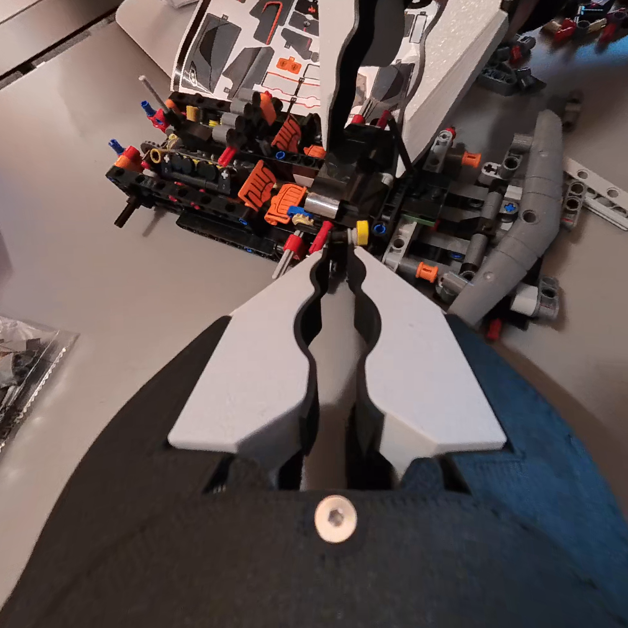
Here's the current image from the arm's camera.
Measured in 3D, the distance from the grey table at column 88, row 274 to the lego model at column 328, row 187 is 16 centimeters.
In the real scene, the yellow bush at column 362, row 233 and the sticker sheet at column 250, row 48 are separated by 19 centimeters, point to point.
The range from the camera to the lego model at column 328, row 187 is 15 centimeters.
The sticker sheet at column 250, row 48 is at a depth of 22 centimeters.
